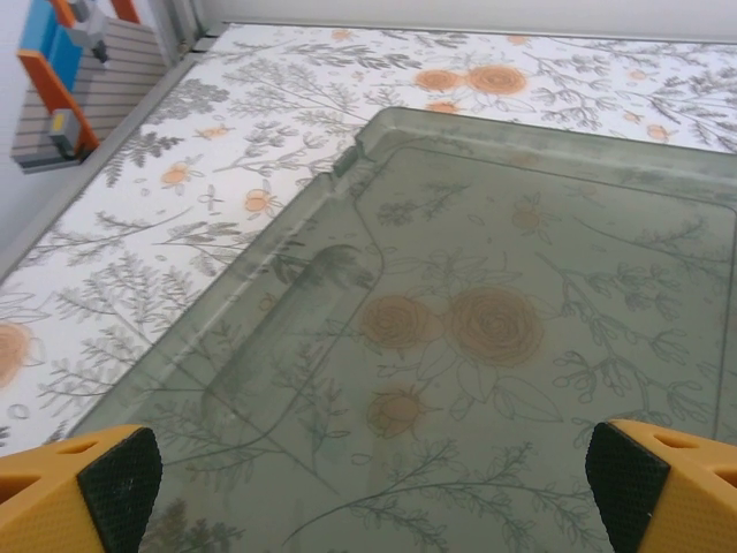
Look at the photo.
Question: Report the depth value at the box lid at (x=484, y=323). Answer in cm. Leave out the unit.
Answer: 19.0

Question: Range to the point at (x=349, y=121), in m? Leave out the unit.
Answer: 0.290

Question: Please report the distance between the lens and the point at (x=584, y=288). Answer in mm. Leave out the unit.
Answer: 199

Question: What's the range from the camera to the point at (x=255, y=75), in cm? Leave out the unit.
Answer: 33.4

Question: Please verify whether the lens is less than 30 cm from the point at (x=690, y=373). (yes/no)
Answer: Yes

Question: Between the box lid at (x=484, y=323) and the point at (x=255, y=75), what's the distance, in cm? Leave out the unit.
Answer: 25.7

